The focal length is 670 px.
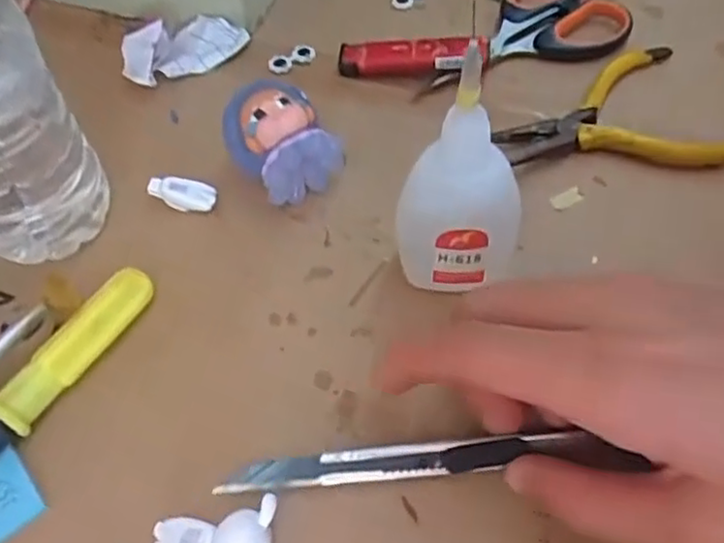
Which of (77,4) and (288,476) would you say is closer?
(288,476)

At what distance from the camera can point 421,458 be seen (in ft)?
0.731

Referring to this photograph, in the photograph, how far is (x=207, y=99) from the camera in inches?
13.36

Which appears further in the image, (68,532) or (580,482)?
(68,532)

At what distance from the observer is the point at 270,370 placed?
0.254 m

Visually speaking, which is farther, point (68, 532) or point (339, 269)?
point (339, 269)

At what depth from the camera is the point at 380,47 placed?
13.32 inches

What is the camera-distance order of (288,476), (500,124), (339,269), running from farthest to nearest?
(500,124)
(339,269)
(288,476)

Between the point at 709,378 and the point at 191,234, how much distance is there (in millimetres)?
208

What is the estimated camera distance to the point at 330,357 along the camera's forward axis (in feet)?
0.835

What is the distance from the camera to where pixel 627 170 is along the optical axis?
0.304 metres

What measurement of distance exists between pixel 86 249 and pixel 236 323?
78 millimetres

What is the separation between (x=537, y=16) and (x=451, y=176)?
0.566 ft

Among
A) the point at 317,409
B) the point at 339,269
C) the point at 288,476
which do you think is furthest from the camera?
the point at 339,269

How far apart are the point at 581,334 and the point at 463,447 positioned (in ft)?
0.211

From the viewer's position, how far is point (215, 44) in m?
0.352

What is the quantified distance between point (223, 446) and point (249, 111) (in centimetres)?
13.7

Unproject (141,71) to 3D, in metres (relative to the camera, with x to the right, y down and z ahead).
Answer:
(-0.110, -0.100, 0.334)

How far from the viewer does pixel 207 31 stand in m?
0.354

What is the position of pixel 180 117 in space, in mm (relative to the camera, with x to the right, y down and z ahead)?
(-90, -76, 332)

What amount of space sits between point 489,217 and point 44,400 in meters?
0.171

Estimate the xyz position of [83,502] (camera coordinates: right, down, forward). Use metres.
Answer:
(-0.095, 0.079, 0.227)

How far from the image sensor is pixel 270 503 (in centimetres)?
21.1
